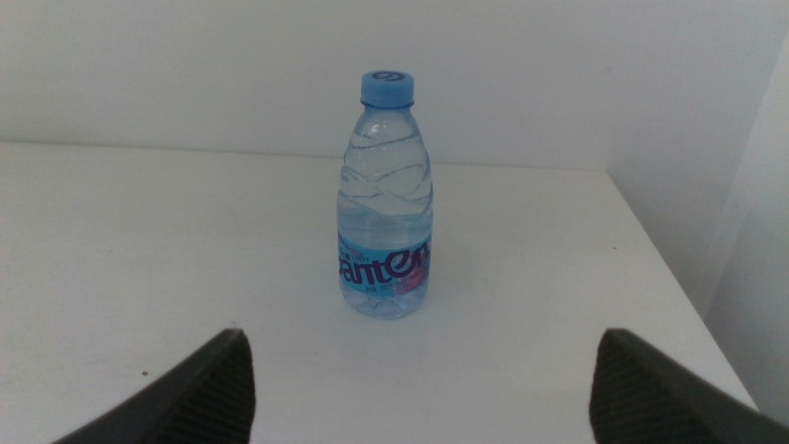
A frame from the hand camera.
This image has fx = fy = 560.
Does the ray from the fingers go within 0.02m of the bottle located at <385, 196>?
A. Yes
B. No
=> B
How far in front of the tool tip does the bottle located at <385, 196> sit along the gripper's axis, ignoring sideways offset?
A. 0.13m
B. 0.23m
=> B
